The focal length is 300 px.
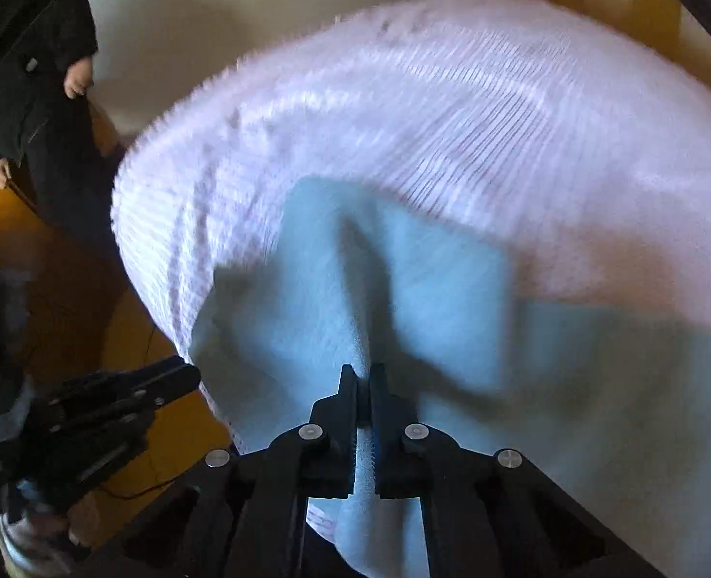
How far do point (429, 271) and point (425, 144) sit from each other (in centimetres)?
11.4

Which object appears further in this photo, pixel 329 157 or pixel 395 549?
pixel 329 157

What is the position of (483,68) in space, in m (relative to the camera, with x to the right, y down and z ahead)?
(0.143, -0.254, 0.253)

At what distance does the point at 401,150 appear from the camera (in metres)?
0.20

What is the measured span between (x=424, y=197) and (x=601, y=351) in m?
0.14

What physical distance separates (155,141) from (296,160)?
31.4cm

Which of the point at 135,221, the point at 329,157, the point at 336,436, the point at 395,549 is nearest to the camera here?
the point at 336,436

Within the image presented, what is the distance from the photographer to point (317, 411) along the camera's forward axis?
0.09 metres

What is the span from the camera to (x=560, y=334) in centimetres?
12.3

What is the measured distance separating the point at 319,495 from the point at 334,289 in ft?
0.33

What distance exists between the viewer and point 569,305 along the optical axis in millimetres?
126

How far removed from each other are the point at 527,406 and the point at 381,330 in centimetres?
8.2

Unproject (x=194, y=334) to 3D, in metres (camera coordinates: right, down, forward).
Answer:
(-0.117, 0.032, 0.194)

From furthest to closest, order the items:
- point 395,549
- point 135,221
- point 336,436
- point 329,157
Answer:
point 135,221 > point 329,157 > point 395,549 > point 336,436

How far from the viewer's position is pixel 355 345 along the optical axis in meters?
0.14

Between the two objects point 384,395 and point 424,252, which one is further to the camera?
point 424,252

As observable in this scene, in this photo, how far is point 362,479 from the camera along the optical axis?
11.3 centimetres

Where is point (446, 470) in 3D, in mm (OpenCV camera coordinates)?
(22, 45, 62)

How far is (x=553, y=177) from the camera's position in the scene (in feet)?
0.54

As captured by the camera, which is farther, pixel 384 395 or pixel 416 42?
pixel 416 42

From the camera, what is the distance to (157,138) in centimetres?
34.7

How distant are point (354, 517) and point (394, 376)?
0.07m

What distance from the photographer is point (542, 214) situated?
150 mm
